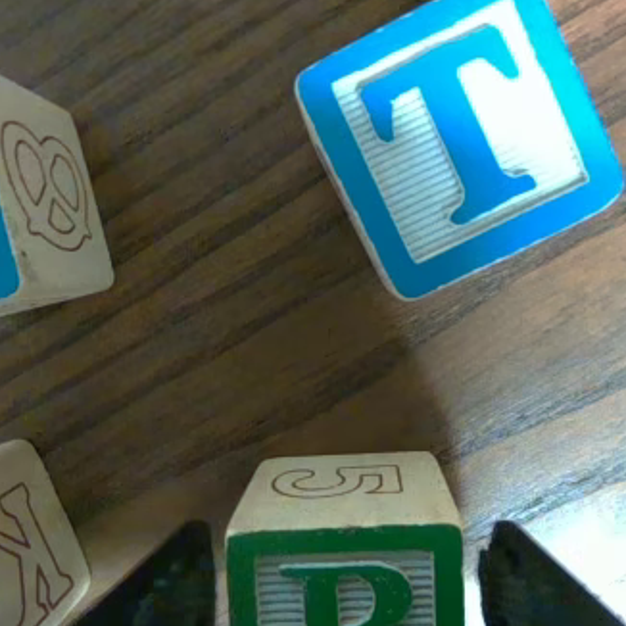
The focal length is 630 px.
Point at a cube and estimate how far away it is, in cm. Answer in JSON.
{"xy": [344, 530], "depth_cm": 7.5}
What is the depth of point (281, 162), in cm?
10.2
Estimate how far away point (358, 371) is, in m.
0.105
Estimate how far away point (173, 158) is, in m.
0.102
